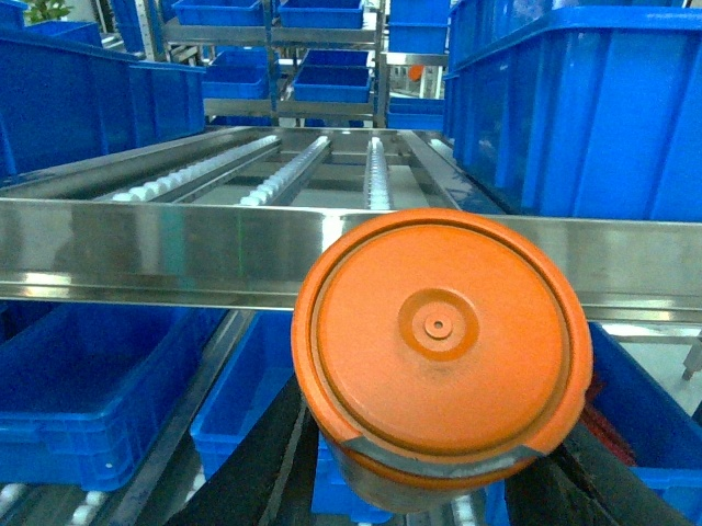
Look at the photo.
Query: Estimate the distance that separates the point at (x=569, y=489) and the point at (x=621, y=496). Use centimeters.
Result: That's roughly 1.0 centimeters.
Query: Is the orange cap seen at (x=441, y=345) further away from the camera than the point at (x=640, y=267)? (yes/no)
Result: no
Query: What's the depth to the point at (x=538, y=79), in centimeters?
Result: It's 36.8 centimeters away.
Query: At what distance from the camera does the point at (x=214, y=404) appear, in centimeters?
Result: The depth is 71.8 centimeters.
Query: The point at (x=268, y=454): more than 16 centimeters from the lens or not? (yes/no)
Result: no
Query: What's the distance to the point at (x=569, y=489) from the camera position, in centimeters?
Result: The point at (x=569, y=489) sits about 7.3 centimeters away.
